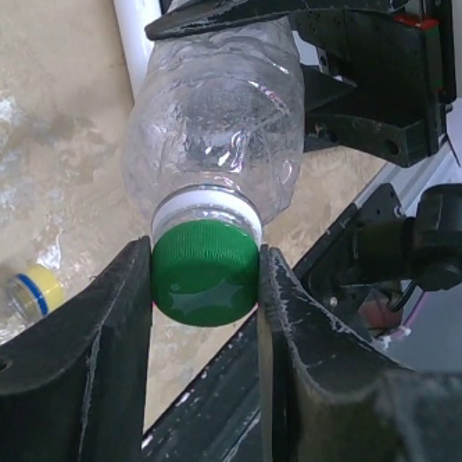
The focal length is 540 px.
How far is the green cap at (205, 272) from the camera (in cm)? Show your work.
Physical span ~ 2.8 cm
Endpoints: (205, 221), (205, 325)
Apparent span = 325 - 221 = 104 px
Depth = focal length * physical span / apparent span = 540 * 2.8 / 104 = 14.5 cm
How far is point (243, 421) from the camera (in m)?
0.43
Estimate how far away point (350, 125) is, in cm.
24.3
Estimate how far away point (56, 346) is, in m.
0.08
